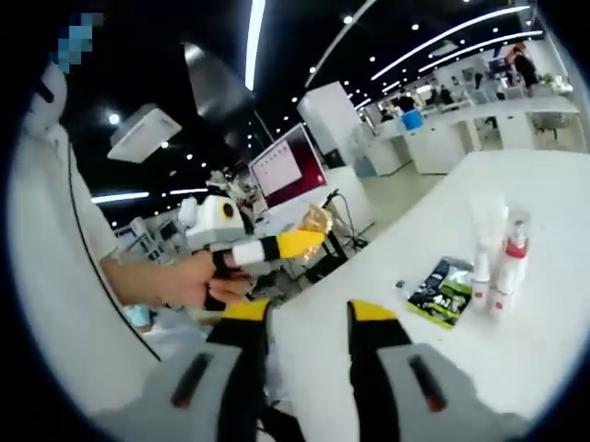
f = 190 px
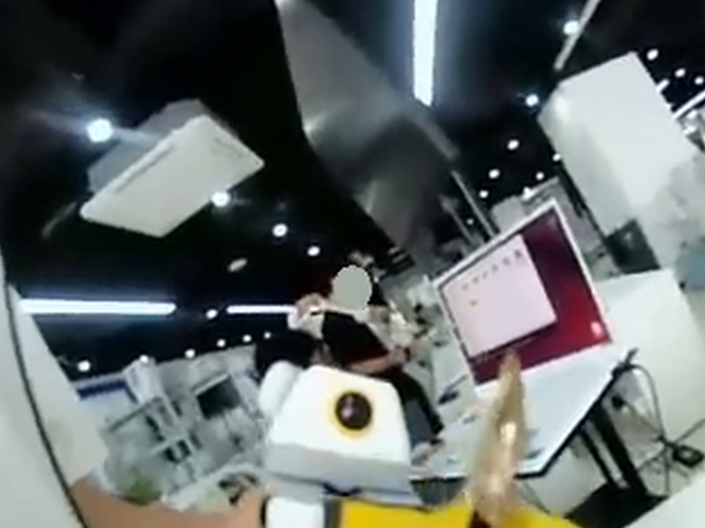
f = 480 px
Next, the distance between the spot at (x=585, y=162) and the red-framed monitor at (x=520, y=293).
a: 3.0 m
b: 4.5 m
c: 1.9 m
b: 4.5 m
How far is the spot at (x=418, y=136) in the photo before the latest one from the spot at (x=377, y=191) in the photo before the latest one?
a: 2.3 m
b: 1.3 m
b: 1.3 m
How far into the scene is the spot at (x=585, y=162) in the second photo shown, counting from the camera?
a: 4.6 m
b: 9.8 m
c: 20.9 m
a: 4.6 m
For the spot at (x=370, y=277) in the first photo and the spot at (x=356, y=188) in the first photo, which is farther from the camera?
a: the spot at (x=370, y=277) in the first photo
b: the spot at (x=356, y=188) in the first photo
b: the spot at (x=356, y=188) in the first photo
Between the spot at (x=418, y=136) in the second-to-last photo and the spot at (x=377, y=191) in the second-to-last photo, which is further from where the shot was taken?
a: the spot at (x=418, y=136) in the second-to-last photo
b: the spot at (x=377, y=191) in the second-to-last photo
b: the spot at (x=377, y=191) in the second-to-last photo
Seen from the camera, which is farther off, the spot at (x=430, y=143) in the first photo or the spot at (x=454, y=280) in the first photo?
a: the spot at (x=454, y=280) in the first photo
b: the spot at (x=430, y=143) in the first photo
b: the spot at (x=430, y=143) in the first photo
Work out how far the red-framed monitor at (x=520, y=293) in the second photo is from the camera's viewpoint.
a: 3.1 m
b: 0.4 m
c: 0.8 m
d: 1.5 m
c: 0.8 m
